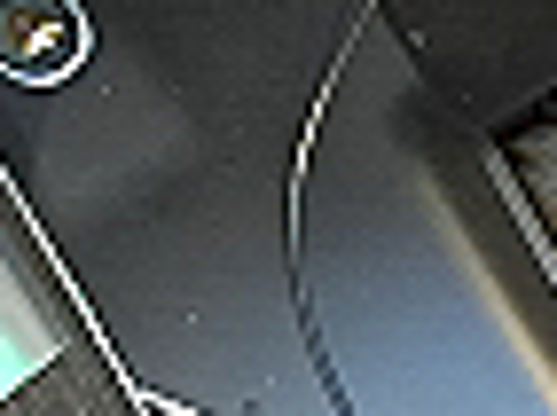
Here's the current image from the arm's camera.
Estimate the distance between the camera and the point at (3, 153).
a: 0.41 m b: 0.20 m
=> a
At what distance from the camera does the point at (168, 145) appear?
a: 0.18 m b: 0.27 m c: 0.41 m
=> c
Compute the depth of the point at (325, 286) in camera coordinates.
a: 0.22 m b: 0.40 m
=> b
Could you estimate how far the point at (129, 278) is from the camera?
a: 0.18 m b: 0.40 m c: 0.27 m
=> b
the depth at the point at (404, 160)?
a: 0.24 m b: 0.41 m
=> b
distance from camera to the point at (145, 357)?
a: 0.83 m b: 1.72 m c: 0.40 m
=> c
